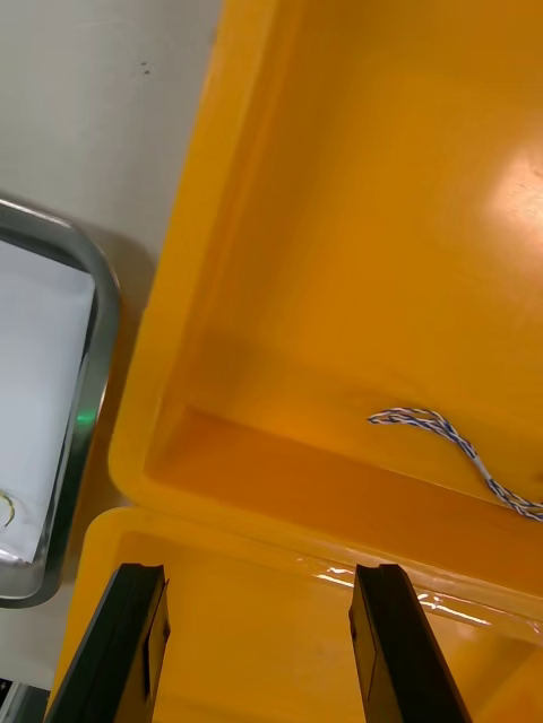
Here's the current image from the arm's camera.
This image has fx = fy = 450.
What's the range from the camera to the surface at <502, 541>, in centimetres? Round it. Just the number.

25

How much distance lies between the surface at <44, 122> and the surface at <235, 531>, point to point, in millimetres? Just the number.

212

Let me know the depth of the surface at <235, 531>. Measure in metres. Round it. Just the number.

0.21

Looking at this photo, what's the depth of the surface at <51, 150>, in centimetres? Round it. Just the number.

21

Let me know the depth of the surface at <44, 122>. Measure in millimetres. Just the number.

207

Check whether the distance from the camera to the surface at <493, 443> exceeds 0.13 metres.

yes

